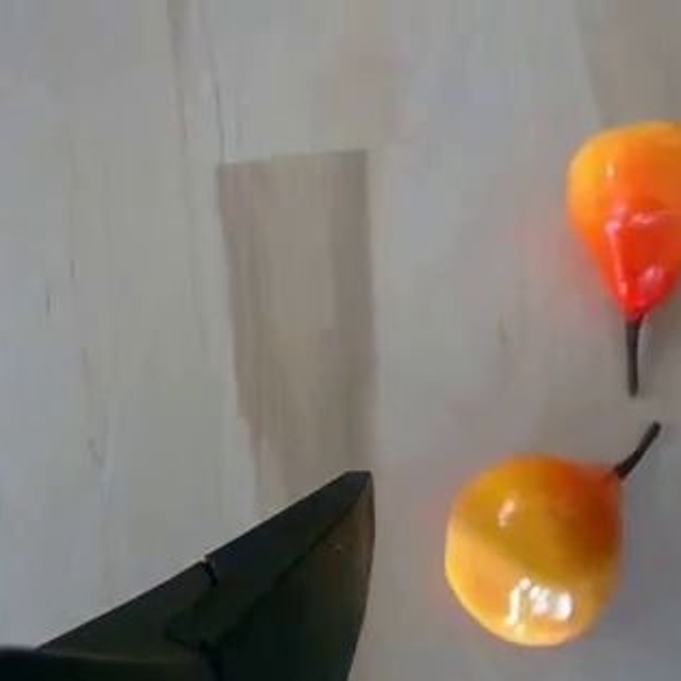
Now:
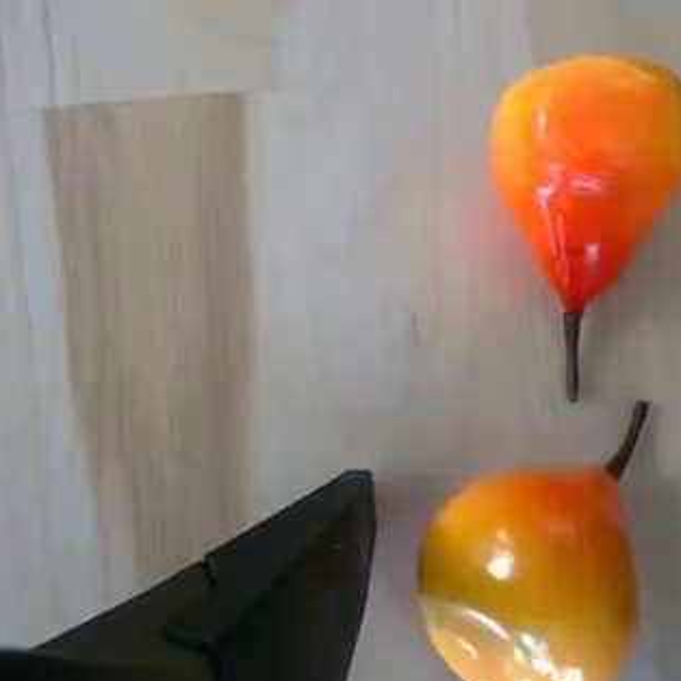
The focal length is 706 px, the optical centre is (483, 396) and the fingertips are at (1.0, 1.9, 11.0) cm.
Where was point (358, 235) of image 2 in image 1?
[460, 258]
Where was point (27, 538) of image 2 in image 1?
[203, 493]
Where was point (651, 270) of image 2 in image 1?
out of view
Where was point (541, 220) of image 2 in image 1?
[608, 248]
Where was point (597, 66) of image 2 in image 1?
[653, 129]
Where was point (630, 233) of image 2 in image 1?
[680, 259]
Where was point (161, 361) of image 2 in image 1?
[304, 356]
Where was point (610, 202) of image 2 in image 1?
[664, 235]
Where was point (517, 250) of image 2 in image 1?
[589, 271]
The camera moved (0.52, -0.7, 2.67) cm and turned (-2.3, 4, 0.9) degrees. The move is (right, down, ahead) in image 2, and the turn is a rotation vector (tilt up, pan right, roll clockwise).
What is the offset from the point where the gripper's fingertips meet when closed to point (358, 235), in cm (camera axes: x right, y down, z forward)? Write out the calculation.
In image 1: (460, 258)
Lens distortion: small
With the camera's turn undone = (460, 258) rotated by (2.3, -4, -0.9) degrees = (408, 228)
Disparity in x = 408 − 358 = 50 px
Pixels from centre = 408 − 483 = -75 px
Depth = (focal length × move right − pixels from centre × move ahead) ÷ disparity = (706 × 0.52 − (-75) × 2.67) ÷ 50 = (367.12 − (-200.25)) ÷ 50 = 567.37 ÷ 50 = 11.3 cm
Right of the camera = (x − centre x) × depth ÷ focal length = (358 − 483) × 11.3 ÷ 706 = -2.0 cm
Down from the camera = (y − centre y) × depth ÷ focal length = (235 − 396) × 11.3 ÷ 706 = -2.6 cm
From the fingertips = (right, down, depth) − fingertips = (-2.0, -2.6, 11.3) − (1.0, 1.9, 11.0) = (-3.0, -4.5, 0.3) cm
Would the fingertips close on that exact spot? no
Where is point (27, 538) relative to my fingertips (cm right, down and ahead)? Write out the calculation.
In image 1: (203, 493)
Lens distortion: small
With the camera's turn undone = (203, 493) rotated by (2.3, -4, -0.9) degrees = (147, 472)
Disparity in x = 147 − 27 = 120 px
Pixels from centre = 147 − 483 = -336 px
Depth = (focal length × move right − pixels from centre × move ahead) ÷ disparity = (706 × 0.52 − (-336) × 2.67) ÷ 120 = (367.12 − (-897.12)) ÷ 120 = 1264.24 ÷ 120 = 10.5 cm
Right of the camera = (x − centre x) × depth ÷ focal length = (27 − 483) × 10.5 ÷ 706 = -6.8 cm
Down from the camera = (y − centre y) × depth ÷ focal length = (538 − 396) × 10.5 ÷ 706 = 2.1 cm
From the fingertips = (right, down, depth) − fingertips = (-6.8, 2.1, 10.5) − (1.0, 1.9, 11.0) = (-7.8, 0.2, -0.5) cm
Would the fingertips close on that exact spot? no
